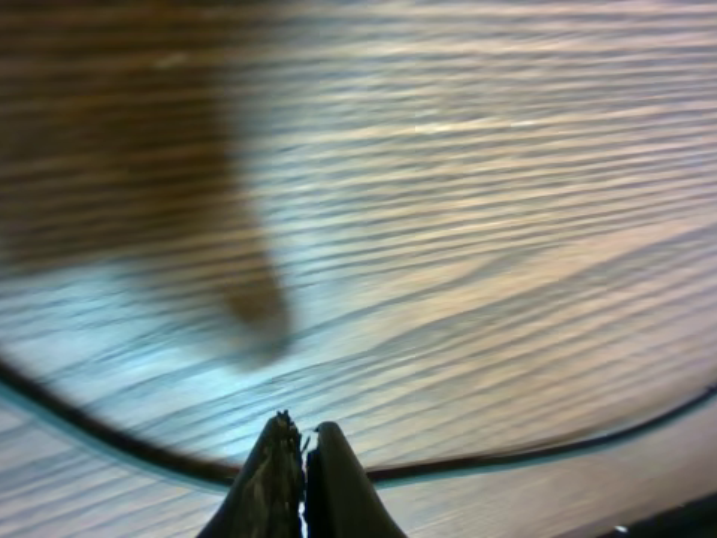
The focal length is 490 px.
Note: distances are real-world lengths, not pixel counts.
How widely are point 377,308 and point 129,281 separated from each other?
5.2 cm

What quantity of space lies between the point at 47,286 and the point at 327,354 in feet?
0.193

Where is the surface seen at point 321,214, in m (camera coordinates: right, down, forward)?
(-0.007, -0.010, 0.088)

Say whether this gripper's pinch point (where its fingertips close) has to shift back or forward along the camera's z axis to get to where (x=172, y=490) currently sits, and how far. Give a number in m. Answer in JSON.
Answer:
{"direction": "forward", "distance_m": 0.023}

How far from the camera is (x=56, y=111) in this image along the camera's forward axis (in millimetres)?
62

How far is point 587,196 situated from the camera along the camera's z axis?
113 millimetres

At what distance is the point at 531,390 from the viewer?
153 millimetres

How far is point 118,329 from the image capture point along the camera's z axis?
8.6cm

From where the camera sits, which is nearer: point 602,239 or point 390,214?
point 390,214

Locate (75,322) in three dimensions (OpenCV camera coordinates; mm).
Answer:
(-50, 9, 81)

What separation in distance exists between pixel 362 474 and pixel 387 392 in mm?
56

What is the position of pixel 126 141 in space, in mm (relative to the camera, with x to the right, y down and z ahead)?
(-34, -19, 68)

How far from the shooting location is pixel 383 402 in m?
0.129

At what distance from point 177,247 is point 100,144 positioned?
0.021 meters

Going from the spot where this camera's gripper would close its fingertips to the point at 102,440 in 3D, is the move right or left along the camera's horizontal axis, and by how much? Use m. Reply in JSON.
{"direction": "left", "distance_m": 0.046}

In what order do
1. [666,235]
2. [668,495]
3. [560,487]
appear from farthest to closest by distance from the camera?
[668,495]
[560,487]
[666,235]

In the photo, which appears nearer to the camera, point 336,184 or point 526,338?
point 336,184

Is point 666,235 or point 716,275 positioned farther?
point 716,275

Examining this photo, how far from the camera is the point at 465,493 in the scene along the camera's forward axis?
179mm

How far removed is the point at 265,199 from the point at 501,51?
0.047 m

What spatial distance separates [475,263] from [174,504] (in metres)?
0.097

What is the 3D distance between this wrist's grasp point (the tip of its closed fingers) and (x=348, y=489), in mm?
31

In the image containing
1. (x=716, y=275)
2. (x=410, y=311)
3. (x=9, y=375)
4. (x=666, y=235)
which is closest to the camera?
(x=9, y=375)

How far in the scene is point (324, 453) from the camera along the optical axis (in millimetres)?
76

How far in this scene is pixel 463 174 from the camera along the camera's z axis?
9.5 centimetres

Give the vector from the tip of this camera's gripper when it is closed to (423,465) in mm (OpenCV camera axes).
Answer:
(29, 28, 61)

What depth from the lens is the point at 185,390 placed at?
3.95 inches
